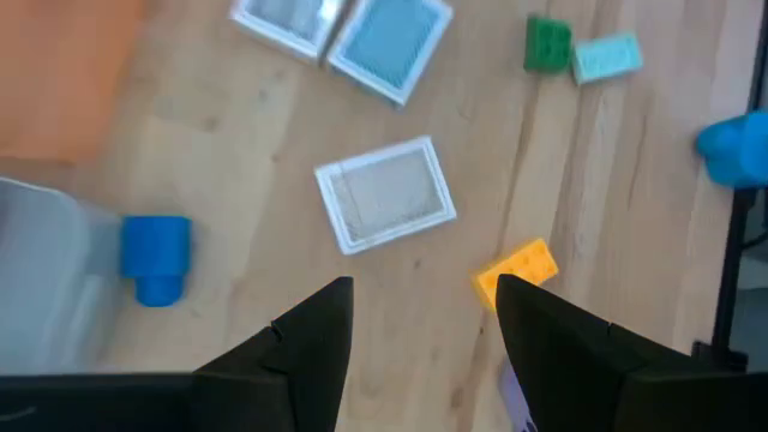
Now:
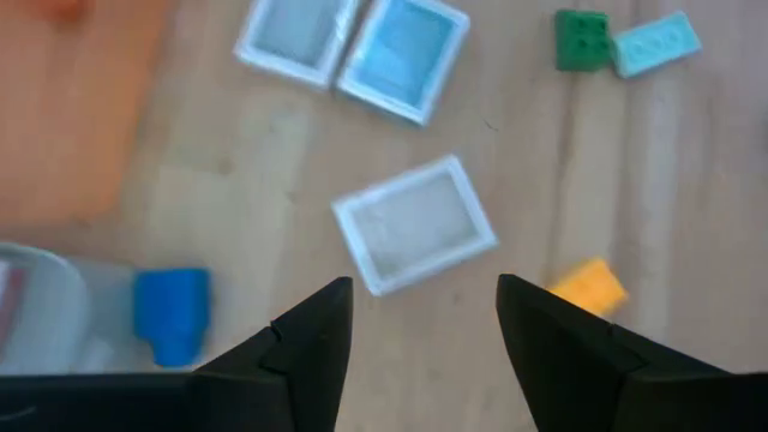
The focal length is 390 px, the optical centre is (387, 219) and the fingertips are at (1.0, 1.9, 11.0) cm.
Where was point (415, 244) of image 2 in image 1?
[385, 212]
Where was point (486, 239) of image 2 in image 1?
[449, 214]
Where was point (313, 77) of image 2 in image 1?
[305, 48]
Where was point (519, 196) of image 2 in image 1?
[480, 178]
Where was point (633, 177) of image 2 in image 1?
[576, 172]
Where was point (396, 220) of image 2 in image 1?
[371, 189]
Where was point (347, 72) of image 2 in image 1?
[337, 48]
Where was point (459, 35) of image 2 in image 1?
[442, 25]
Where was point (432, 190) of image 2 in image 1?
[404, 165]
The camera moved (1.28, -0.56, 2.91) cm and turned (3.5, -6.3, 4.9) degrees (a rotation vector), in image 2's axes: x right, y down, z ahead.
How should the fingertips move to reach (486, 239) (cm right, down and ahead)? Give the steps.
Same point in image 1: (449, 214)
Lens distortion: small
With the camera's turn undone = (449, 214) rotated by (-3.5, 6.3, -4.9) degrees = (494, 231)
Shift in x = 494 - 486 = 8 px, too small to triangulate
Depth ≈ 25.8 cm
Right of the camera = (x - centre x) · depth / focal length = (486 - 387) · 25.8 / 390 = 6.5 cm
Down from the camera = (y - centre y) · depth / focal length = (239 - 219) · 25.8 / 390 = 1.3 cm
From the fingertips = (right, down, depth) - fingertips = (6.5, 1.3, 25.8) - (1.0, 1.9, 11.0) = (5.5, -0.6, 14.8) cm
Would closing now pinch that exact spot? no
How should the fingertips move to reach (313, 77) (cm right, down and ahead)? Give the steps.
Same point in image 1: (305, 48)
Lens distortion: small
With the camera's turn undone = (305, 48) rotated by (-3.5, 6.3, -4.9) degrees = (338, 84)
Shift in x = 338 - 313 = 25 px
Pixels from centre = 338 - 387 = -49 px
Depth = (focal length · move right - pixels from centre · move ahead) / shift = (390 · 1.28 - (-49) · 2.91) / 25 = (499.2 - (-142.59)) / 25 = 641.79 / 25 = 25.7 cm
Right of the camera = (x - centre x) · depth / focal length = (313 - 387) · 25.7 / 390 = -4.9 cm
Down from the camera = (y - centre y) · depth / focal length = (77 - 219) · 25.7 / 390 = -9.4 cm
From the fingertips = (right, down, depth) - fingertips = (-4.9, -9.4, 25.7) - (1.0, 1.9, 11.0) = (-5.9, -11.3, 14.7) cm
Would closing now pinch that exact spot? no
